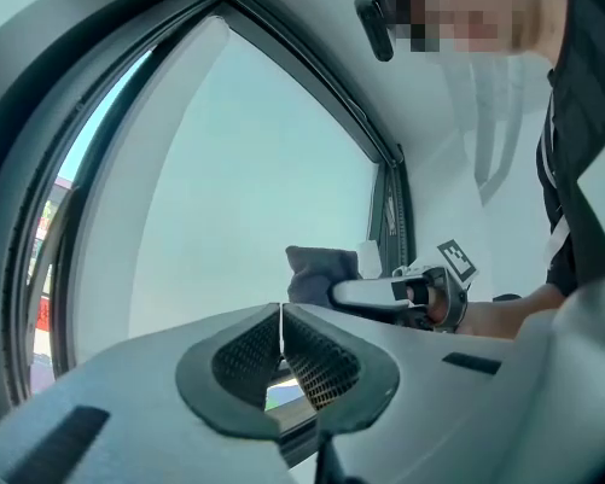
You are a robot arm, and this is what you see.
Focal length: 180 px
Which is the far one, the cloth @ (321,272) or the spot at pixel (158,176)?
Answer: The spot at pixel (158,176)
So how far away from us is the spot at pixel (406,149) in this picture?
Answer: 69.3 centimeters
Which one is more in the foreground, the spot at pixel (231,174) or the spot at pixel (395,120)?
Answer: The spot at pixel (231,174)
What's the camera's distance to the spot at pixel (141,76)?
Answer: 13.0 centimeters
